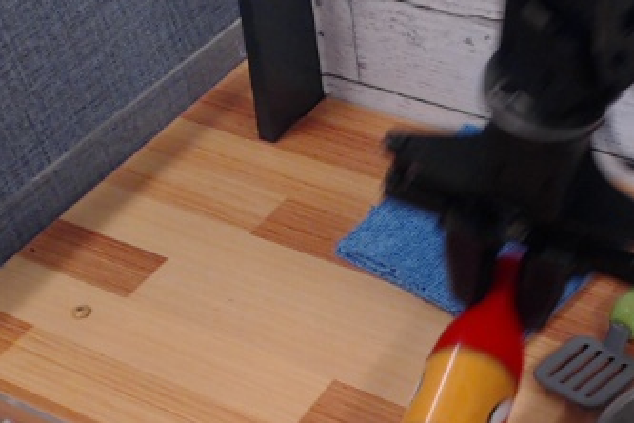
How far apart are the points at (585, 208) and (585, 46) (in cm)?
7.5
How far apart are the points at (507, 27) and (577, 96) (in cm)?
2.9
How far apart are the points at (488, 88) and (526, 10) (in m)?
0.033
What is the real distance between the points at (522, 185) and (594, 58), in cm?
5.8
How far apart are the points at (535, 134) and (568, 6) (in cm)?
3.9
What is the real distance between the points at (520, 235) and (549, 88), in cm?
7.9
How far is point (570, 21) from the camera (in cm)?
32.3
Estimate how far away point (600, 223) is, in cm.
38.7
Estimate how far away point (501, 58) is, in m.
0.347
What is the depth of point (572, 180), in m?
0.383
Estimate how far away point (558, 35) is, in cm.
32.2
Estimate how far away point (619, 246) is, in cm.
40.6
